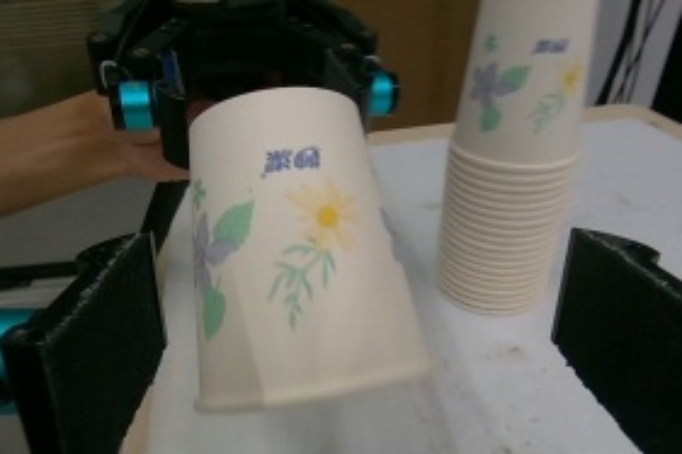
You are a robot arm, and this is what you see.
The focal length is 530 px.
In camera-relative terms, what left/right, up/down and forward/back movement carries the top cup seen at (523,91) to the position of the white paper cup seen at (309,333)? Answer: left: 10.2 cm, down: 10.7 cm and back: 13.1 cm
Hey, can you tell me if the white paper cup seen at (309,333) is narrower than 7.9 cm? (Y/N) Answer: Y
